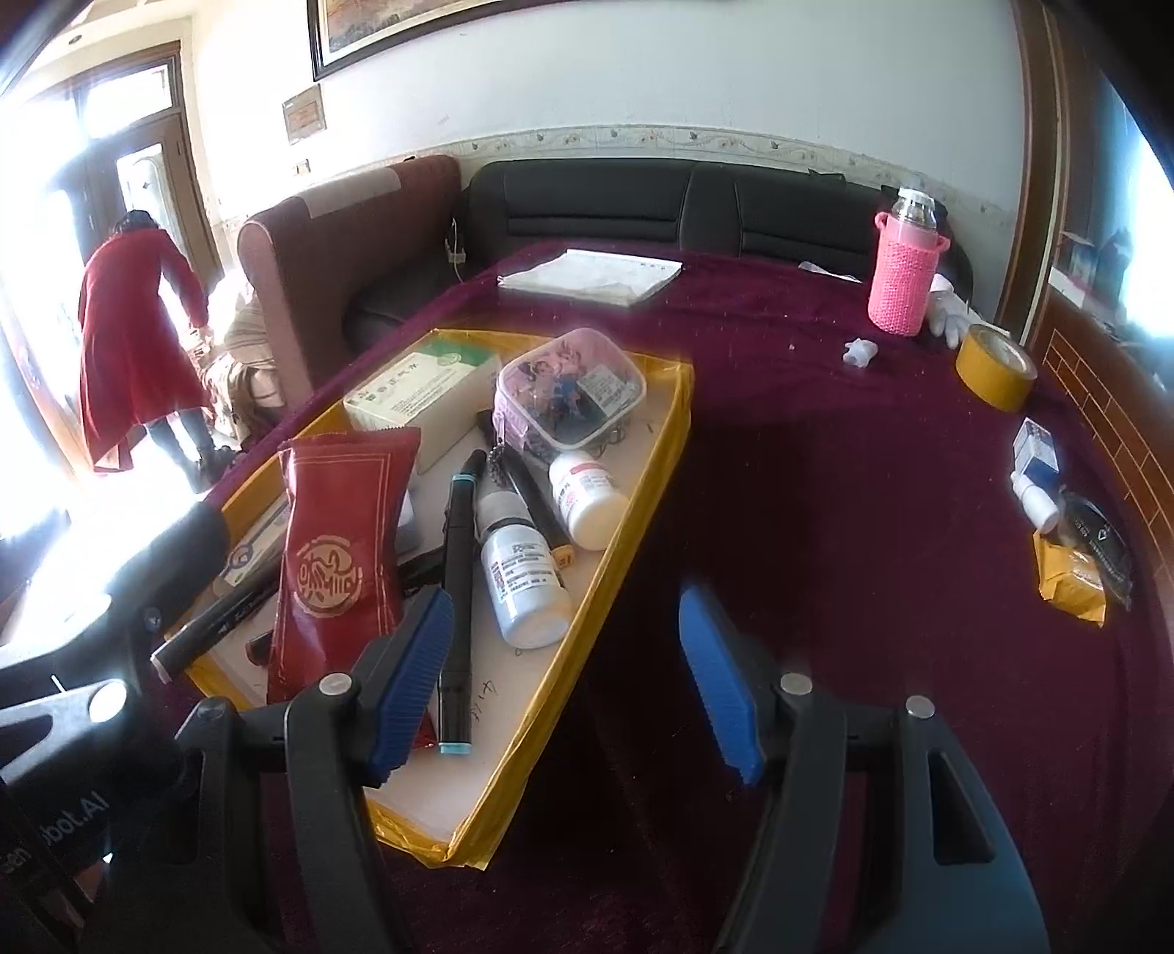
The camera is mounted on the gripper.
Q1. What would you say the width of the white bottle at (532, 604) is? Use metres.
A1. approx. 0.032 metres

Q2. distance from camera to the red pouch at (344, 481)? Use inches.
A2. approx. 8.3 inches

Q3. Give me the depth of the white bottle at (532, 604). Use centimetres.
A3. approx. 18.8 centimetres

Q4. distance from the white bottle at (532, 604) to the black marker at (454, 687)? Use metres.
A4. approx. 0.051 metres

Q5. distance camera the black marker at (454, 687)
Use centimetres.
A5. approx. 17.8 centimetres

